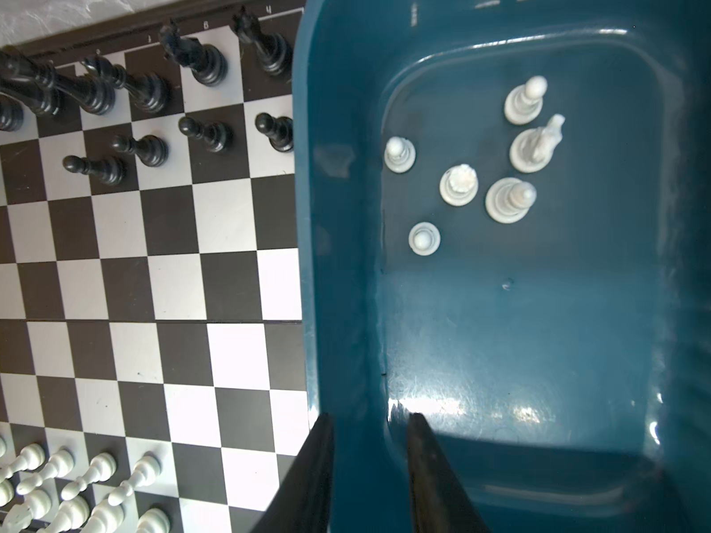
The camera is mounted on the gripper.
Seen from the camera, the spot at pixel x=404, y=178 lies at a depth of 6.0 inches.
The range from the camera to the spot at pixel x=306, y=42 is 3.8 inches.
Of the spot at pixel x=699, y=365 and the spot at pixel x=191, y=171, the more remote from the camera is the spot at pixel x=191, y=171.
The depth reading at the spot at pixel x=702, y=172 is 4.5 inches.
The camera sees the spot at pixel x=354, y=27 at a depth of 4.3 inches.
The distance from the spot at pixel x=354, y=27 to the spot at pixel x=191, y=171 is 4.4 inches.
